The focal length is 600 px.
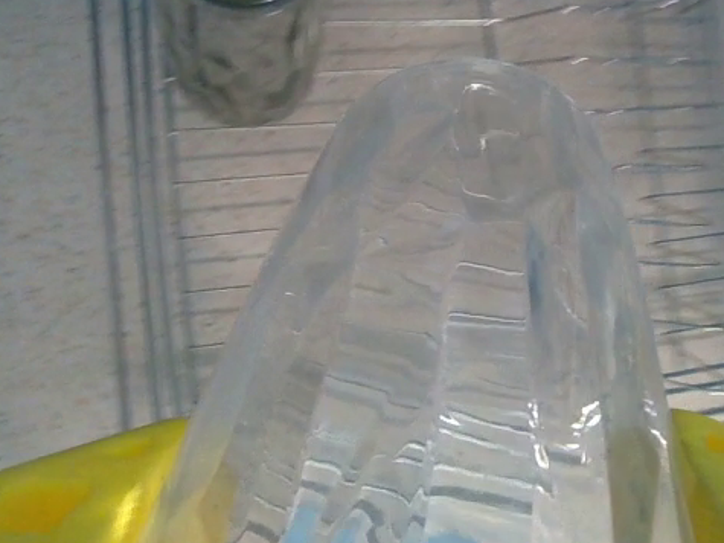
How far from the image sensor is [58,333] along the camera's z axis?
342 millimetres

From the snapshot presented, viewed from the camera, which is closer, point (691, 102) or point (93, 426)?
point (93, 426)

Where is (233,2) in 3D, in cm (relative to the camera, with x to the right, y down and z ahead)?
(-4.4, -9.2, 20.1)

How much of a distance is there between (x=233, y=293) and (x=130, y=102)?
0.126 m

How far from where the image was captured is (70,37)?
1.130 feet

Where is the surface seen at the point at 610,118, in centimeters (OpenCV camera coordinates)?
(17.5, -10.8, 40.1)

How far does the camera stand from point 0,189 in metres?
0.338

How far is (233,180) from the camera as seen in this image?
1.177ft

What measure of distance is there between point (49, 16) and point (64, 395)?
0.707 feet

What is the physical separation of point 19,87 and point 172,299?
147mm

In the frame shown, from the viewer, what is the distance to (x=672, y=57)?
411mm

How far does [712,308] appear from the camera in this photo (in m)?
0.412

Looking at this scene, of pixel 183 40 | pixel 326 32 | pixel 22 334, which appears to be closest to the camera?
pixel 183 40

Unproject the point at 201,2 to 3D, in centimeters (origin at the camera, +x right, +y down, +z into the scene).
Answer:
(-5.5, -9.3, 20.2)

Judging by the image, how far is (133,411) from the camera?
0.348 m

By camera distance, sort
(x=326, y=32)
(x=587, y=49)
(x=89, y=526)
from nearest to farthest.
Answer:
(x=89, y=526)
(x=326, y=32)
(x=587, y=49)

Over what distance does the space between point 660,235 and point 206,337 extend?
0.313 metres

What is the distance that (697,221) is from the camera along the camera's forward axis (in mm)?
412

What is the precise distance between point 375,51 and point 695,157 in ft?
0.807

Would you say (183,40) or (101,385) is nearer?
(183,40)

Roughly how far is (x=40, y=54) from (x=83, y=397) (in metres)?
0.195

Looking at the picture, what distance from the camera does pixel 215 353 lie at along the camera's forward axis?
355 millimetres

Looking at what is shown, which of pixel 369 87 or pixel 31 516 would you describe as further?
pixel 369 87
